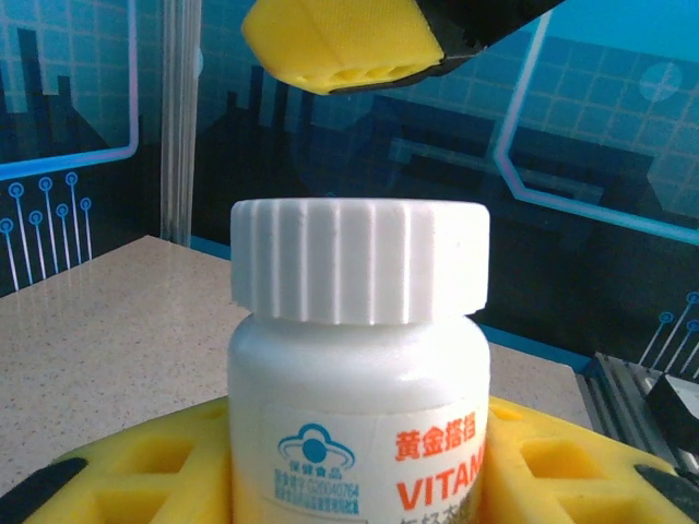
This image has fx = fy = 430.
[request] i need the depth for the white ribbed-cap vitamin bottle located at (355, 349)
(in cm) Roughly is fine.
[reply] 5
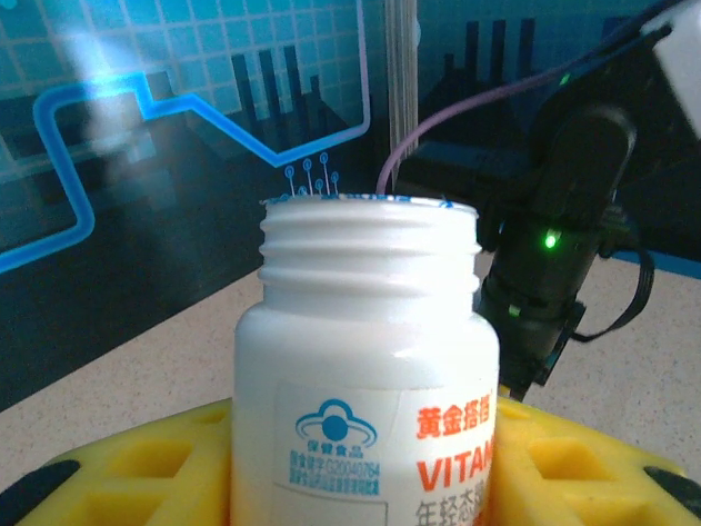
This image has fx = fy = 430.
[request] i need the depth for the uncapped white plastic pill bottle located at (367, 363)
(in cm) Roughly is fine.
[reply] 5
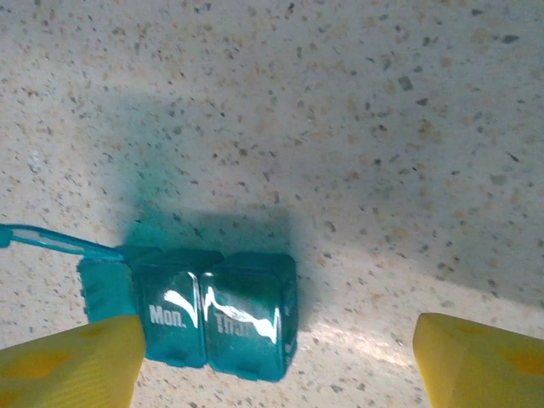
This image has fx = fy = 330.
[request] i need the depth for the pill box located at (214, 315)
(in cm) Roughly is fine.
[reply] 11
